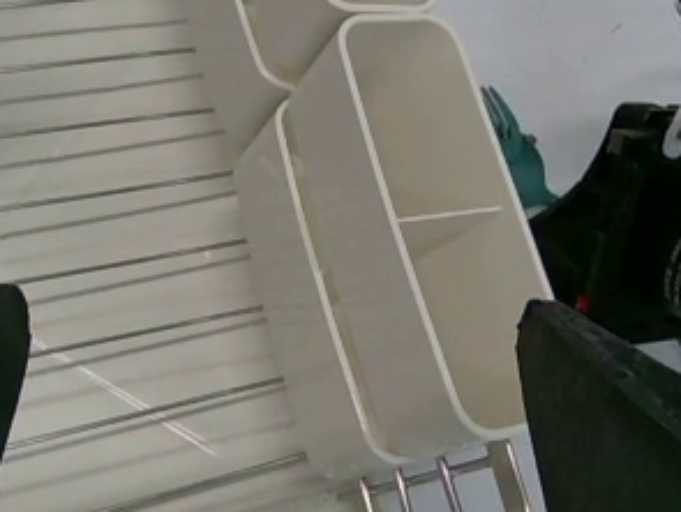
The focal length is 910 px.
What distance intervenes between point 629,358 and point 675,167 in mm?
263

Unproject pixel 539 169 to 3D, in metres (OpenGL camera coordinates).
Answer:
(0.107, 0.047, -0.493)

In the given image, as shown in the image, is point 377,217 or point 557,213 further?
point 557,213

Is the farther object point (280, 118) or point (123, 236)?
point (123, 236)

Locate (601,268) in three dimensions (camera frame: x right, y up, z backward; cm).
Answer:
(10.4, -0.5, -36.8)

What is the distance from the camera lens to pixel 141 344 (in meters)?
0.38

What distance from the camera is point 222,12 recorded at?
1.061 ft

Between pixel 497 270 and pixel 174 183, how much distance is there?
6.27 inches

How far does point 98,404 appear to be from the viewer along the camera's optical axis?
1.207ft

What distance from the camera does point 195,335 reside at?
1.278 feet

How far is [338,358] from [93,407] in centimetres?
13.4

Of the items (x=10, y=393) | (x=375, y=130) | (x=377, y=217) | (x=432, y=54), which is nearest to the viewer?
(x=10, y=393)

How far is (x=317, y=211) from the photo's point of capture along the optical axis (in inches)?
11.16

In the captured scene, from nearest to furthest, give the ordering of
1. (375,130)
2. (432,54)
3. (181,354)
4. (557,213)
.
(432,54), (375,130), (181,354), (557,213)

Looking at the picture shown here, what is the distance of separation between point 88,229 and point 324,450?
152 mm

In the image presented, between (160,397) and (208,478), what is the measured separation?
0.126 ft

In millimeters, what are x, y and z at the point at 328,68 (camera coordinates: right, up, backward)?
(-4, 56, -268)

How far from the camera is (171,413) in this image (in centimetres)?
37.6

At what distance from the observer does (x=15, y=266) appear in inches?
14.68

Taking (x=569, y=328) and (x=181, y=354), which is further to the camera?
(x=181, y=354)

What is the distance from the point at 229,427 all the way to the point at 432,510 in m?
0.10

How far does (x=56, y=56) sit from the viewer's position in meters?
0.41

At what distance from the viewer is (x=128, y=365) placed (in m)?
0.38
